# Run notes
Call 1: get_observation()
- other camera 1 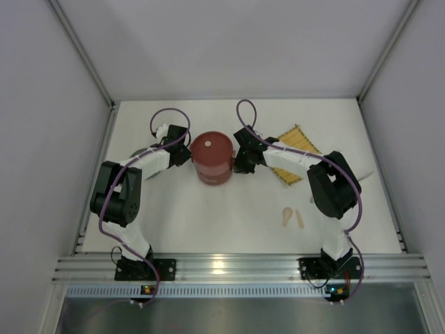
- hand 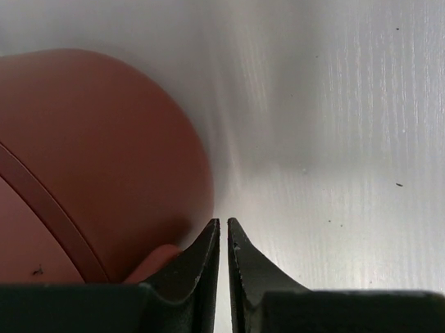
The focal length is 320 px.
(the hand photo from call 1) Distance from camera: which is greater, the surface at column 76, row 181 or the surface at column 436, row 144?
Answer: surface at column 436, row 144
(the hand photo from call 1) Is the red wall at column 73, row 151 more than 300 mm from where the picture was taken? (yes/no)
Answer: no
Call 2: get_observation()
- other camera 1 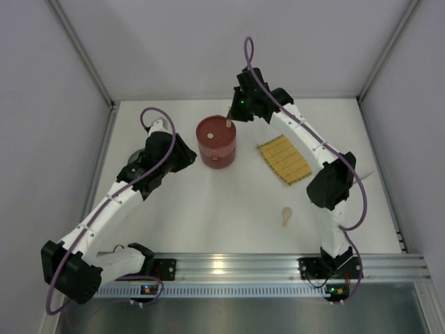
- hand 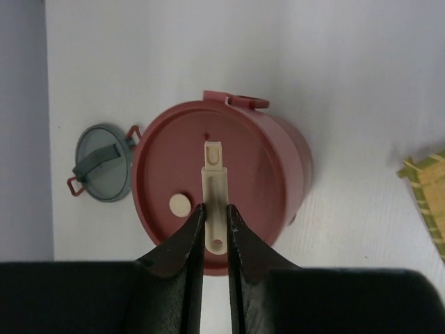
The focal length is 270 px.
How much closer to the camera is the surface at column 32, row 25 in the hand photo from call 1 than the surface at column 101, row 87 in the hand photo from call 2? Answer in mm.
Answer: 297
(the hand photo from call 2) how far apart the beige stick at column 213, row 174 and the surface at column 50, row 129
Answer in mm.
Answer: 560
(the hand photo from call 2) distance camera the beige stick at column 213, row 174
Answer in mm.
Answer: 146
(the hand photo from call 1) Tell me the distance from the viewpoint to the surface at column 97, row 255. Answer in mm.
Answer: 101
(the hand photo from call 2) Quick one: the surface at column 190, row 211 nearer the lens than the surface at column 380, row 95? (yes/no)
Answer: yes
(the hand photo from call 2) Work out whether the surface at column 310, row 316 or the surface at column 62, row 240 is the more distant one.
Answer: surface at column 62, row 240
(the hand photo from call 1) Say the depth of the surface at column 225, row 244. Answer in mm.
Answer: 202
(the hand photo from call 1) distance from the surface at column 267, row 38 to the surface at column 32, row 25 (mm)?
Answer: 140
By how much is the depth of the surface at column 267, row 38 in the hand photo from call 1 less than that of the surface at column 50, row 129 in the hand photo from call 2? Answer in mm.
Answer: 430
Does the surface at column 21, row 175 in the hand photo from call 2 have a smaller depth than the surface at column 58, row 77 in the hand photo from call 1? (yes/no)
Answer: no
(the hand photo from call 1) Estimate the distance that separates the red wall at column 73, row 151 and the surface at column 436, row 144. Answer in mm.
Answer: 139
